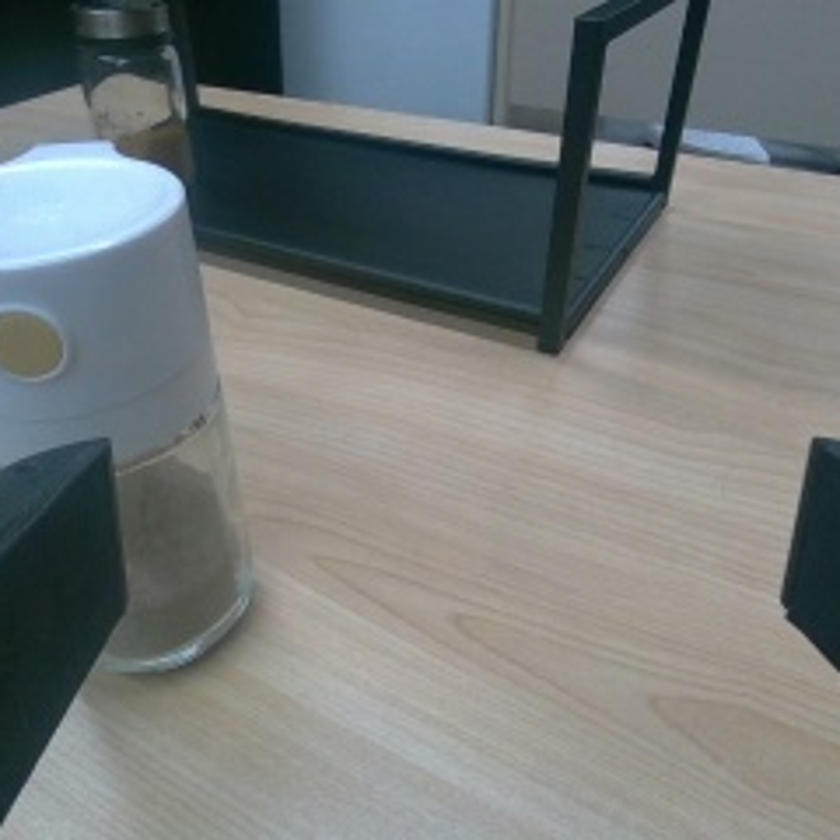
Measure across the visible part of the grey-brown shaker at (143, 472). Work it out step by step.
Real size ≈ 13.5 cm
Endpoints: (7, 161), (217, 642)
Size in the image = √((217 - 7)² + (642 - 161)²) = 525 px
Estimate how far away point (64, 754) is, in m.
0.203
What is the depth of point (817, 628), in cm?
9.2
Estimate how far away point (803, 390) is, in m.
0.327
